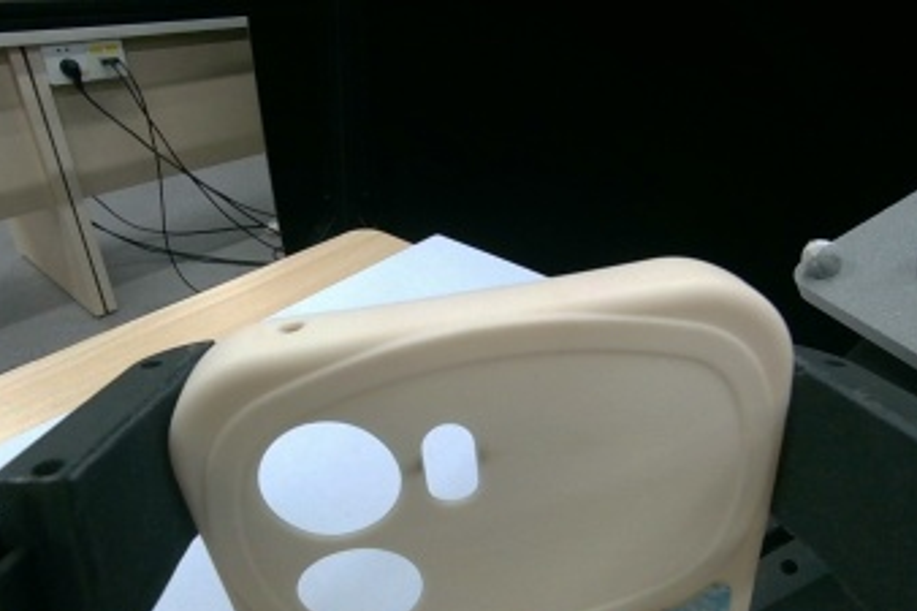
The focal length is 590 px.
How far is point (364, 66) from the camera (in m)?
1.249
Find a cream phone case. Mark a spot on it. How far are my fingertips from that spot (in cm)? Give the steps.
Where the fingertips would meet: pixel (485, 365), depth ≈ 11.4 cm
Cream phone case: pixel (581, 517), depth ≈ 8.6 cm
Ahead = object depth − fingertip depth = 8.6 − 11.4 = -2.8 cm
Right of the fingertips ≈ 1.2 cm
Down from the fingertips ≈ 2.0 cm
Distance = √(ahead² + right² + down²) = √((-2.8)² + 1.2² + 2.0²) = 3.6 cm
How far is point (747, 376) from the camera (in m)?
0.079
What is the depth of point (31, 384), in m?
0.388
